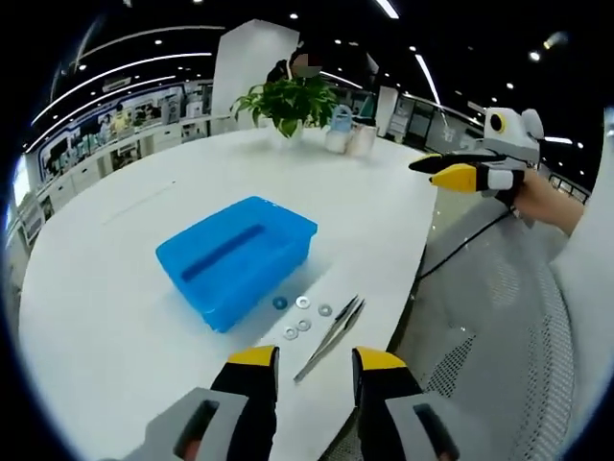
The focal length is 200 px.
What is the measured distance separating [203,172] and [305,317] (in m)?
0.51

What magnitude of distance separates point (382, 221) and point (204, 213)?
34.5 centimetres

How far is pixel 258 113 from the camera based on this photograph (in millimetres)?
614

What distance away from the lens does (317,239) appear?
31.6 cm

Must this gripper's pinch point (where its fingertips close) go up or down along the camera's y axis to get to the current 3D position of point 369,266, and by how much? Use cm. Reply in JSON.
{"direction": "up", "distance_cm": 3.4}

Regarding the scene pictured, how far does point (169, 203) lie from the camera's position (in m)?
0.35

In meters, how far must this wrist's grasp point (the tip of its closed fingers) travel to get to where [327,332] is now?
0.09

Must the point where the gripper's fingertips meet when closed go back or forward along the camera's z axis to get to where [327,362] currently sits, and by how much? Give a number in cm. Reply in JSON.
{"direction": "forward", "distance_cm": 5.9}

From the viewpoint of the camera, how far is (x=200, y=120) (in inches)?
79.90

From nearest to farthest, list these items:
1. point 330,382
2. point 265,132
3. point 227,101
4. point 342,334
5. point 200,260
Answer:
point 330,382 < point 342,334 < point 200,260 < point 265,132 < point 227,101

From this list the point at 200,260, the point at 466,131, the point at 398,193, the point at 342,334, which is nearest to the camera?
the point at 342,334

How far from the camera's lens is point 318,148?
31.07 inches

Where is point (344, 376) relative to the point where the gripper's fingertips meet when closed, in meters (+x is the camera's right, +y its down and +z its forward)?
(0.021, 0.063, 0.049)

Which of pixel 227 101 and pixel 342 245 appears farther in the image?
pixel 227 101

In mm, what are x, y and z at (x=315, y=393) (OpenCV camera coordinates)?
(-4, 129, 149)

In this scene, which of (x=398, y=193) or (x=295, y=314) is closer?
(x=295, y=314)

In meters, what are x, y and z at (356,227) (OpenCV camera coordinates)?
(0.067, -0.040, 0.359)

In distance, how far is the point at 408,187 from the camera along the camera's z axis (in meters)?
0.58

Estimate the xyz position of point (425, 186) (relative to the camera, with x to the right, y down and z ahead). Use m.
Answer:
(0.387, -0.228, 0.640)

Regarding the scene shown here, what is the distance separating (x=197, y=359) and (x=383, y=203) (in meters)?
0.46

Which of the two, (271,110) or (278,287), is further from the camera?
(271,110)

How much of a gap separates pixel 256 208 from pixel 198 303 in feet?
0.59

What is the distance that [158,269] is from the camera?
0.716 feet

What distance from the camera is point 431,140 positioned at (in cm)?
453.8

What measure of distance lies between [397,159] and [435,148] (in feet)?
17.46

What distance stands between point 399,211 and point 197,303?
0.43m

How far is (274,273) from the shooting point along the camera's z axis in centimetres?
21.5
